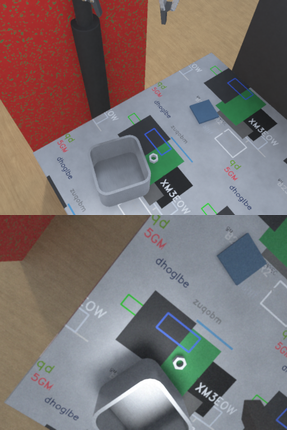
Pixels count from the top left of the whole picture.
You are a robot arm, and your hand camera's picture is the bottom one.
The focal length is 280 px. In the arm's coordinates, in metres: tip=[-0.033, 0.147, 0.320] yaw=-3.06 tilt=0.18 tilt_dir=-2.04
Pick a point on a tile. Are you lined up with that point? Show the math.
Tile: at (242, 259)
Where the gripper would land: (127, 298)
Offset right in the image ≈ 0.171 m
Offset up in the image ≈ 0.059 m
Image right, in the arm's axes = (cos(yaw), sin(yaw)) = (cos(-3.06), sin(-3.06)) = (-0.997, -0.082)
Image up, in the arm's axes = (-sin(yaw), cos(yaw)) = (0.082, -0.997)
Move = offset right × image right + offset up × image up = 0.171 × (-0.997, -0.082) + 0.059 × (0.082, -0.997) = (-0.166, -0.073) m
New position = tip + move = (-0.033, 0.147) + (-0.166, -0.073) = (-0.199, 0.074) m
Length of the move = √((-0.166)² + (-0.073)²) = 0.181 m
Lined up (within 0.02 m)? 0.181 ≥ 0.02, so no
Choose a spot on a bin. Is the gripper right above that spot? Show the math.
Bin: at (141, 401)
Where the gripper would land: (127, 298)
Offset right in the image ≈ 0.018 m
Offset up in the image ≈ -0.172 m
Image right, in the arm's axes = (cos(yaw), sin(yaw)) = (cos(-3.06), sin(-3.06)) = (-0.997, -0.082)
Image up, in the arm's axes = (-sin(yaw), cos(yaw)) = (0.082, -0.997)
Move = offset right × image right + offset up × image up = 0.018 × (-0.997, -0.082) + (-0.172) × (0.082, -0.997) = (-0.032, 0.170) m
New position = tip + move = (-0.033, 0.147) + (-0.032, 0.170) = (-0.065, 0.317) m
Length of the move = √((-0.032)² + 0.170²) = 0.173 m
Lined up (within 0.02 m)? 0.173 ≥ 0.02, so no
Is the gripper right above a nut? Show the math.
Nut: at (180, 365)
Where the gripper would land: (127, 298)
Offset right in the image ≈ 0.082 m
Offset up in the image ≈ -0.109 m
Image right, in the arm's axes = (cos(yaw), sin(yaw)) = (cos(-3.06), sin(-3.06)) = (-0.997, -0.082)
Image up, in the arm's axes = (-sin(yaw), cos(yaw)) = (0.082, -0.997)
Move = offset right × image right + offset up × image up = 0.082 × (-0.997, -0.082) + (-0.109) × (0.082, -0.997) = (-0.091, 0.102) m
New position = tip + move = (-0.033, 0.147) + (-0.091, 0.102) = (-0.124, 0.249) m
Length of the move = √((-0.091)² + 0.102²) = 0.137 m
Lined up (within 0.02 m)? 0.137 ≥ 0.02, so no
